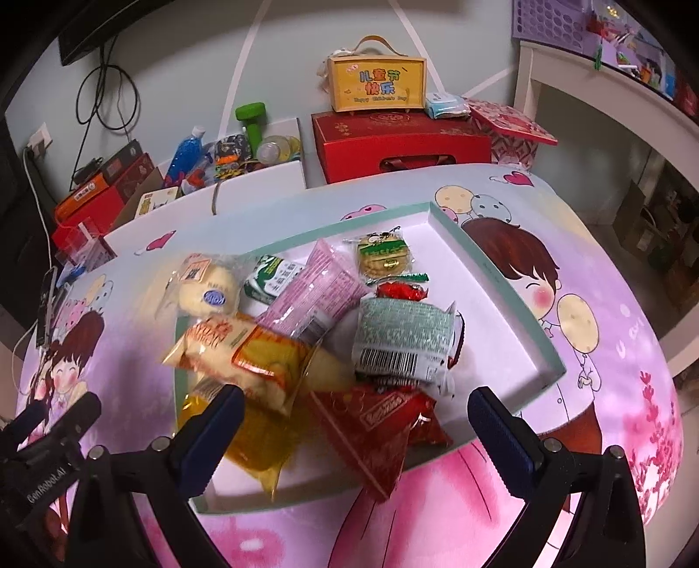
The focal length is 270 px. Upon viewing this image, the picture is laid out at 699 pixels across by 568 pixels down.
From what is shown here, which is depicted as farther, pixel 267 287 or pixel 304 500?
pixel 267 287

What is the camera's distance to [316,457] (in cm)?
17.0

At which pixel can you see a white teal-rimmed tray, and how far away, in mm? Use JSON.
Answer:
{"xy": [503, 289], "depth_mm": 214}

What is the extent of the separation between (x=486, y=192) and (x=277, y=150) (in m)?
0.349

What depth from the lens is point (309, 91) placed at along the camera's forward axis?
0.476 metres

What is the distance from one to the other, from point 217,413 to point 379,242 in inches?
8.58

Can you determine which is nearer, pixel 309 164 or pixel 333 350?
pixel 333 350

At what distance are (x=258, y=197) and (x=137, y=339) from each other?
27.0cm

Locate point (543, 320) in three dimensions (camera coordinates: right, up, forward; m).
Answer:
(0.177, -0.011, 0.206)

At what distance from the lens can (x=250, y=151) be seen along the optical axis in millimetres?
515

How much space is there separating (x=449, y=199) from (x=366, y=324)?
24.6cm

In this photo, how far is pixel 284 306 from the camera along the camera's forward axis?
18.5 cm

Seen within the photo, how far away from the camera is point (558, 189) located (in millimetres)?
791

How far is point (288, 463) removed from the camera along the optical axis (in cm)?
16.8

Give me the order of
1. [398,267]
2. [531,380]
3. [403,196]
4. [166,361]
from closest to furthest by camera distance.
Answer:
1. [166,361]
2. [531,380]
3. [398,267]
4. [403,196]

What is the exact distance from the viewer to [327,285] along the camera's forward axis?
19.5cm

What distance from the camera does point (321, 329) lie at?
19.3 centimetres

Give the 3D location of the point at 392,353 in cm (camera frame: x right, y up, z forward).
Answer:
(2.3, -2.7, 15.6)
